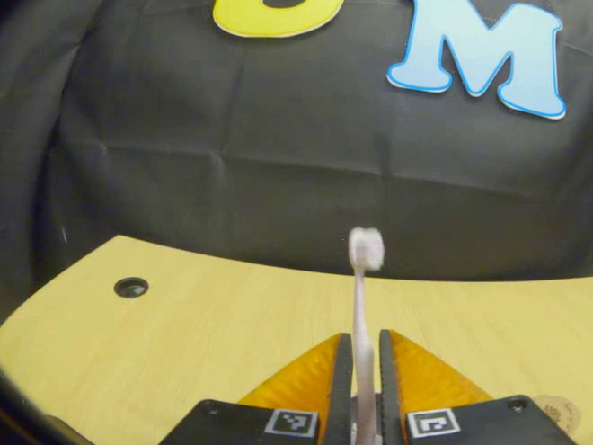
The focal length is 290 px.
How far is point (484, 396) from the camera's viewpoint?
0.060 m

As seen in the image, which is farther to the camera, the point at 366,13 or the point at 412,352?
the point at 366,13

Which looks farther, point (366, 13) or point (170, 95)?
point (170, 95)

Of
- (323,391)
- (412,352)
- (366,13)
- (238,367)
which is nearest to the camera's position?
(323,391)

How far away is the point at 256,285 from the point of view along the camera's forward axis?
17.42 inches

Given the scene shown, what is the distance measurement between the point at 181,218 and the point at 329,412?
54.1cm

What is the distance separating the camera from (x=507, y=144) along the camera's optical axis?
397mm

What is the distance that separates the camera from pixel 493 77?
0.355 meters

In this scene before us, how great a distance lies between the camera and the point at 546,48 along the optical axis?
0.957ft

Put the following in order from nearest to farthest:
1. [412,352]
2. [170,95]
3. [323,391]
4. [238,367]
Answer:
[323,391], [412,352], [238,367], [170,95]

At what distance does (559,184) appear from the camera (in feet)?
1.350

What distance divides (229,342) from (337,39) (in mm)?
525

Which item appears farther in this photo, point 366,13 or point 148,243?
point 148,243

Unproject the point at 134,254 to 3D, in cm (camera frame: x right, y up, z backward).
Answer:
(-31.4, -7.2, -48.5)

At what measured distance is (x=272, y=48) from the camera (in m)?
0.404

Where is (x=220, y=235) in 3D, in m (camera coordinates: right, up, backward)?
(-0.149, -0.030, -0.547)

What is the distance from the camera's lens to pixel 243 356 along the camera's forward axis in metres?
0.294

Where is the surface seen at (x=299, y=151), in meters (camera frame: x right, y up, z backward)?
(0.002, 0.133, -0.465)

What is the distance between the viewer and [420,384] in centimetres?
7.8

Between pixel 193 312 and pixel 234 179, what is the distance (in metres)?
0.264

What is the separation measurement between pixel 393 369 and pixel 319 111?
17.17 inches

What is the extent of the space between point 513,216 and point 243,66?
605 millimetres

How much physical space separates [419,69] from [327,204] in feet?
1.013
